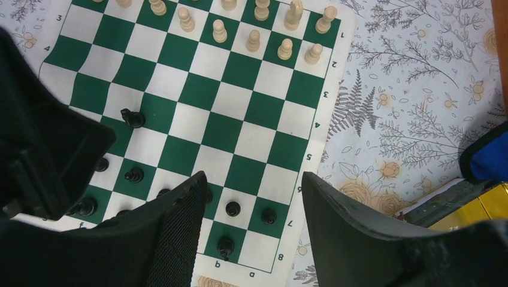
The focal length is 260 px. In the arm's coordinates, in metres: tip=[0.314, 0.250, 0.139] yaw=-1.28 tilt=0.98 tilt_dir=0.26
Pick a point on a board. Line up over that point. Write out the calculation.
Board: pixel (235, 104)
Spot straight below the gripper: (251, 176)
Gap right in the image: about -0.017 m
Gap up in the image: about 0.078 m
Image right, in the arm's axes = (cos(yaw), sin(yaw)) = (cos(-1.28), sin(-1.28)) = (0.287, -0.958)
Image up, in the arm's axes = (-sin(yaw), cos(yaw)) = (0.958, 0.287)
Move = gap right * image right + gap up * image up = -0.017 * (0.287, -0.958) + 0.078 * (0.958, 0.287) = (0.070, 0.039) m
New position = tip + move = (0.314, 0.250) + (0.070, 0.039) = (0.384, 0.289) m
Distance to move = sqrt(0.070^2 + 0.039^2) = 0.080 m
Lined up before moving (within 0.02 m)? 0.080 >= 0.02, so no
